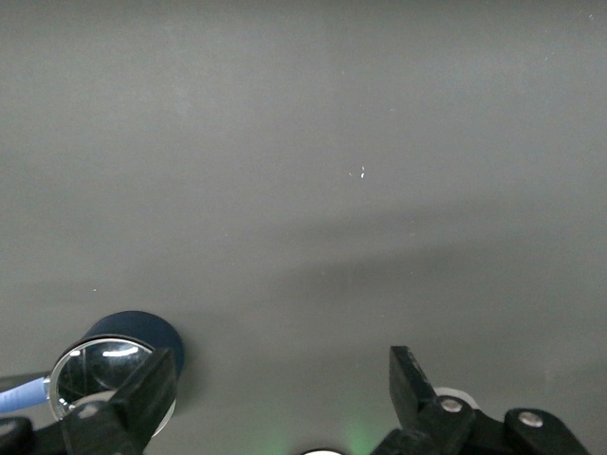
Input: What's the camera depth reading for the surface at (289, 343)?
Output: about 0.623 metres
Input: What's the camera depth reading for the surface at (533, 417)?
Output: about 0.096 metres
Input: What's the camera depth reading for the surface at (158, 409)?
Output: about 0.134 metres
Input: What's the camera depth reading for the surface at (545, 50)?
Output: about 0.540 metres
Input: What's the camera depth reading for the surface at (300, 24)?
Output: about 0.501 metres
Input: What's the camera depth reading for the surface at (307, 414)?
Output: about 0.664 metres
